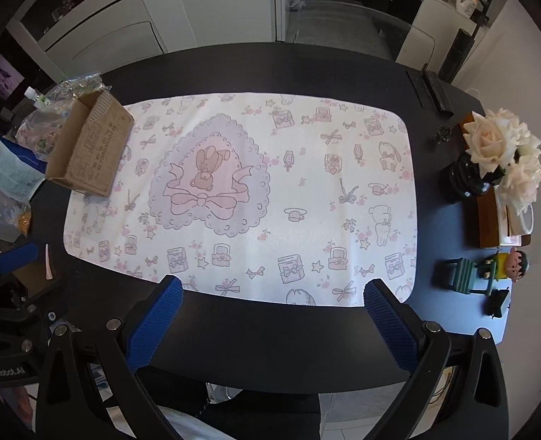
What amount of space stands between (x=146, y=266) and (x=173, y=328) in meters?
0.123

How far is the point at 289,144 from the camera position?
0.378 m

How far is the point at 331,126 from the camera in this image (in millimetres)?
382

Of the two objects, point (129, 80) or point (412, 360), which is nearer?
point (412, 360)

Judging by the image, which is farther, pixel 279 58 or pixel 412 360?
pixel 279 58

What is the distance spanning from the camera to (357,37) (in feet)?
4.445

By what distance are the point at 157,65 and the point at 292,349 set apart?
0.761m

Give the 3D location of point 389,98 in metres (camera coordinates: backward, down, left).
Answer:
(-0.395, -0.282, -0.275)

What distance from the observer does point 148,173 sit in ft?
1.250

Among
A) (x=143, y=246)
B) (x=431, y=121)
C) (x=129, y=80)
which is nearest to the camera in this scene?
(x=143, y=246)

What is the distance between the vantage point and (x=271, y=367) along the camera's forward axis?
31.3 cm

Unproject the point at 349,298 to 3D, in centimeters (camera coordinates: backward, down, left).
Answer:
(-32.7, 13.0, -12.9)

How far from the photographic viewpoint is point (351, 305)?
32.5 centimetres

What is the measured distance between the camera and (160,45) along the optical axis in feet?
4.016

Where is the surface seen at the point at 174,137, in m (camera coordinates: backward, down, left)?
(-0.393, -0.168, 0.195)

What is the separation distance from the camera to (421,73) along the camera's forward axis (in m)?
0.412

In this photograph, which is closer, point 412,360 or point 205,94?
point 412,360

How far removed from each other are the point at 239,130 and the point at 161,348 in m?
0.442

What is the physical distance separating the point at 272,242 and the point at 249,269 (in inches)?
2.23

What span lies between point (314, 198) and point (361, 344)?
0.271m

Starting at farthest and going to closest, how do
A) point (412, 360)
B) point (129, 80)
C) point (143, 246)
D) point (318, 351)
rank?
1. point (129, 80)
2. point (143, 246)
3. point (318, 351)
4. point (412, 360)

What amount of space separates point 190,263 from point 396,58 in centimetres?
204.1

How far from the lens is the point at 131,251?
1.166 feet
